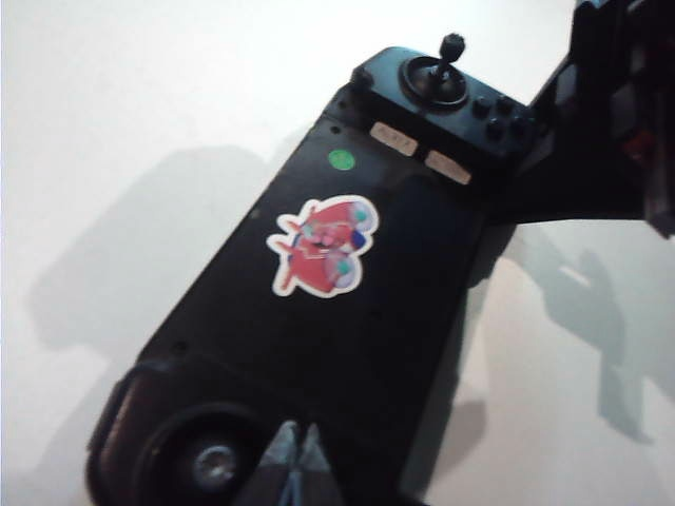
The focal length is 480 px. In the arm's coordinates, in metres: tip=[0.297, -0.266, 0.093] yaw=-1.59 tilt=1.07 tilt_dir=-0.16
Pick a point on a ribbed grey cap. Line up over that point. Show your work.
Ribbed grey cap: pixel (451, 46)
Where the gripper would land: (259, 480)
Error right in the picture ≈ 0.049 m
Error up in the picture ≈ 0.149 m
Picture right, in the arm's axes = (cos(yaw), sin(yaw)) = (cos(-1.59), sin(-1.59)) = (-0.019, -1.000)
Picture up, in the arm's axes = (-sin(yaw), cos(yaw)) = (1.000, -0.019)
Move = error right × picture right + error up × picture up = 0.049 × (-0.019, -1.000) + 0.149 × (1.000, -0.019) = (0.148, -0.052) m
Target = tip + move = (0.297, -0.266) + (0.148, -0.052) = (0.445, -0.318) m
Distance to move = √(0.148² + (-0.052)²) = 0.157 m
Lined up before the move (within 0.02 m)? 0.157 ≥ 0.02, so no
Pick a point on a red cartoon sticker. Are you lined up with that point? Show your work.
Red cartoon sticker: pixel (323, 248)
Where the gripper would land: (259, 480)
Error right in the picture ≈ 0.010 m
Error up in the picture ≈ 0.068 m
Picture right, in the arm's axes = (cos(yaw), sin(yaw)) = (cos(-1.59), sin(-1.59)) = (-0.019, -1.000)
Picture up, in the arm's axes = (-sin(yaw), cos(yaw)) = (1.000, -0.019)
Move = error right × picture right + error up × picture up = 0.010 × (-0.019, -1.000) + 0.068 × (1.000, -0.019) = (0.068, -0.011) m
Target = tip + move = (0.297, -0.266) + (0.068, -0.011) = (0.365, -0.277) m
Distance to move = √(0.068² + (-0.011)²) = 0.069 m
Lined up (within 0.02 m)? 0.069 ≥ 0.02, so no
